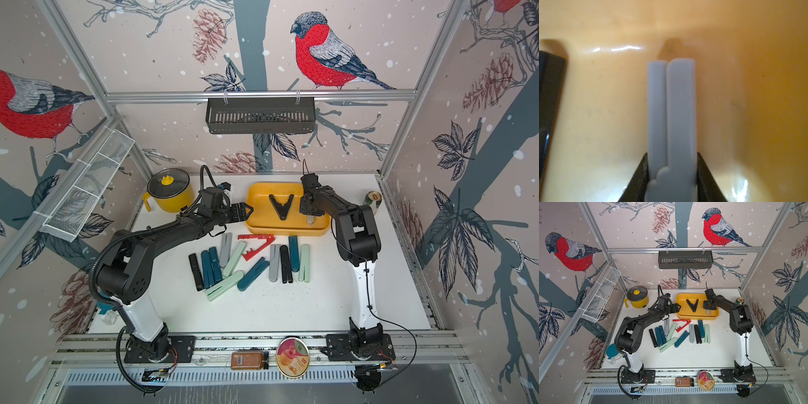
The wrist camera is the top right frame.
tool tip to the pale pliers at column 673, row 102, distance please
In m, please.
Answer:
0.049 m
